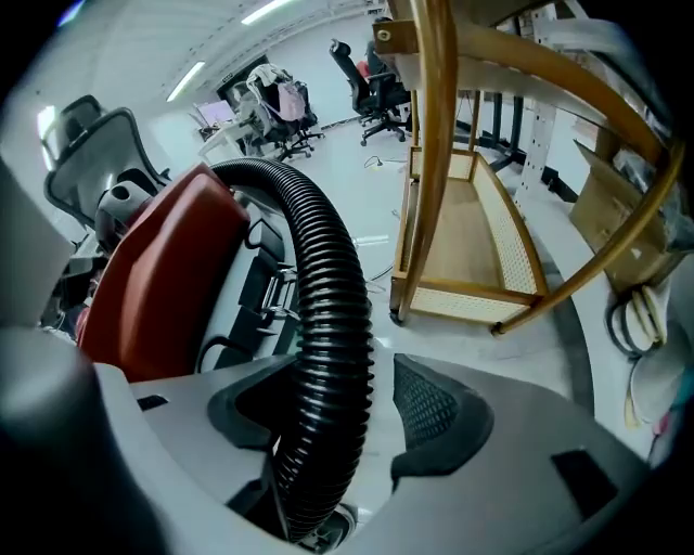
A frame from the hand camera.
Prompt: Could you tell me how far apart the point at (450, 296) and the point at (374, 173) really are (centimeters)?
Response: I get 94.5 centimeters.

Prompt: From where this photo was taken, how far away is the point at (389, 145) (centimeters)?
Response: Close to 123.4 centimeters.

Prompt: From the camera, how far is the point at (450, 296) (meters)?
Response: The camera is 0.261 meters from the point at (450, 296).

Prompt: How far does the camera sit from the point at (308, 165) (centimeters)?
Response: It's about 151.6 centimeters away.

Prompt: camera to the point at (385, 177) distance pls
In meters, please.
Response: 0.863 meters or so.

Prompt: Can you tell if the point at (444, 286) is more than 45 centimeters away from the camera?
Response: no

